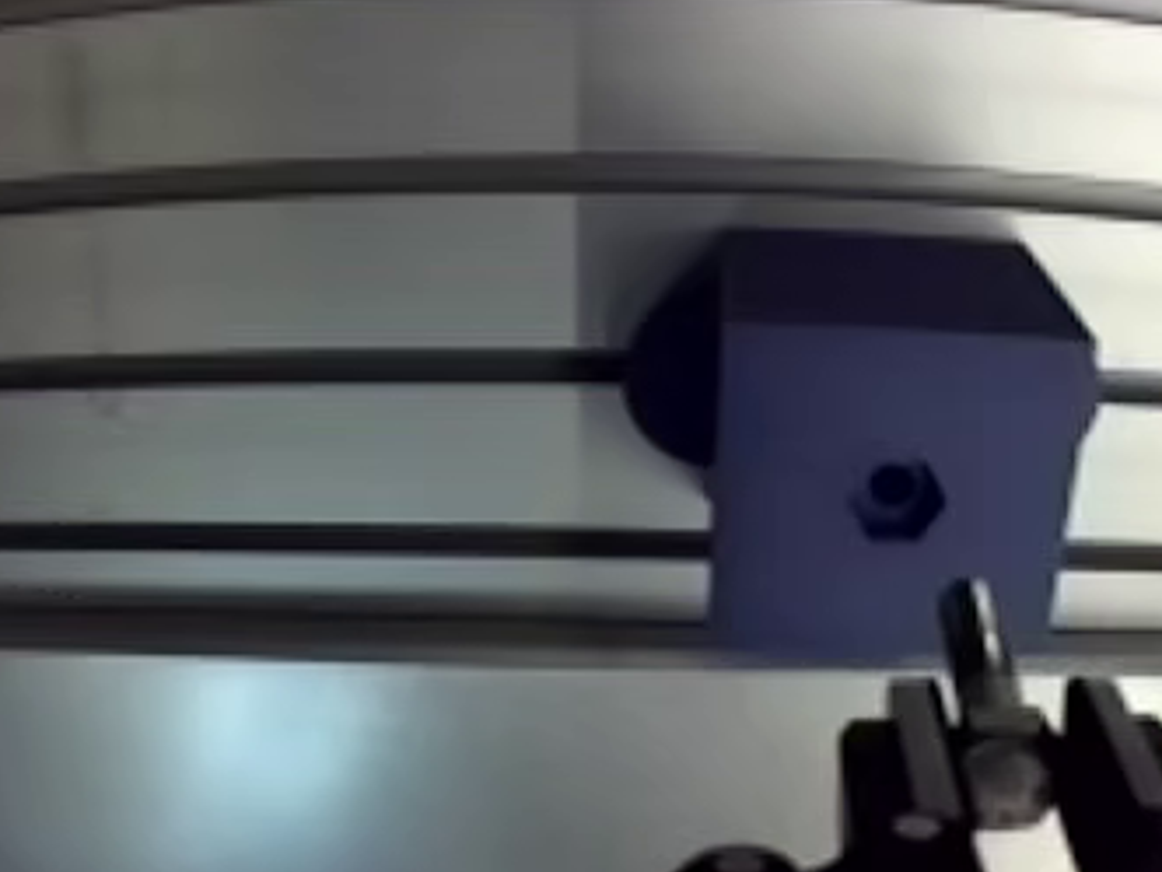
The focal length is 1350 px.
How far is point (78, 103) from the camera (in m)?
0.285
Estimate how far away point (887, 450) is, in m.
0.268
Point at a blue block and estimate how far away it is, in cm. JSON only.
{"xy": [859, 365], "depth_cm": 26.0}
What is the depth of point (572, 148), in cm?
30.1
